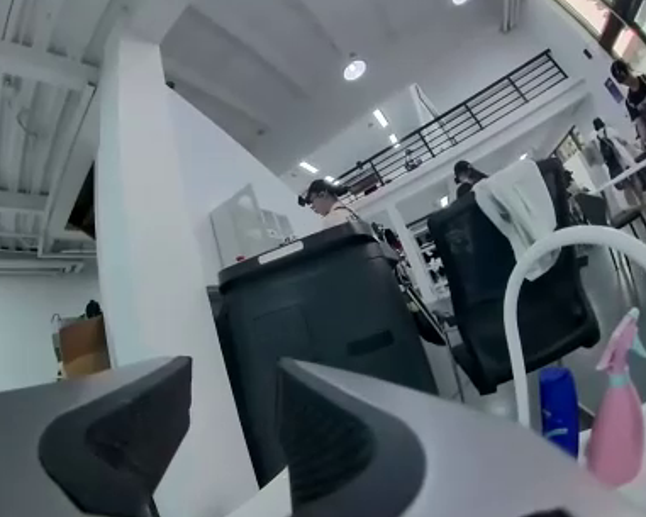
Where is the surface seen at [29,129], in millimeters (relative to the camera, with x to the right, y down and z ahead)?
(-2120, -967, 936)

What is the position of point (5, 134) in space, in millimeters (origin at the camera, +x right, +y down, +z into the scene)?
(-2293, -921, 809)

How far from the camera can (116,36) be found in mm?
724

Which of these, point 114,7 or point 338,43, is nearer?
point 114,7

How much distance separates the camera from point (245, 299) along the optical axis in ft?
2.455

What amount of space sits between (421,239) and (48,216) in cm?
625.2

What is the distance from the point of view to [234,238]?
204.2cm

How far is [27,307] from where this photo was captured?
191.7 centimetres

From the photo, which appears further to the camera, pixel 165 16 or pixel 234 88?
pixel 234 88

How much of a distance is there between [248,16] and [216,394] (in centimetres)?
558.4

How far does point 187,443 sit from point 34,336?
3.657 metres

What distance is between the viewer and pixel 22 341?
69.14 inches

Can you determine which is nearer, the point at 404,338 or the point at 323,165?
the point at 404,338

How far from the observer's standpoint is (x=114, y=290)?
1.829 feet

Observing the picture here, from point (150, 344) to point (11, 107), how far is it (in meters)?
2.071

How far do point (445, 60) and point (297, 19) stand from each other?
3.581m

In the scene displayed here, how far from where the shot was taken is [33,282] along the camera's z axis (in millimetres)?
2047

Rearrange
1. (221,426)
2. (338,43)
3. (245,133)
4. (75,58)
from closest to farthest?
(221,426) → (75,58) → (338,43) → (245,133)

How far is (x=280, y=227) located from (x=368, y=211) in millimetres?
3457

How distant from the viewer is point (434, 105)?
5.505 metres

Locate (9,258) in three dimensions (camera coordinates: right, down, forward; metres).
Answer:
(-3.962, 0.134, 1.716)

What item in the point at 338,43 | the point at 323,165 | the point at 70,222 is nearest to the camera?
the point at 70,222

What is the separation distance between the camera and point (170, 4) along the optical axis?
29.07 inches
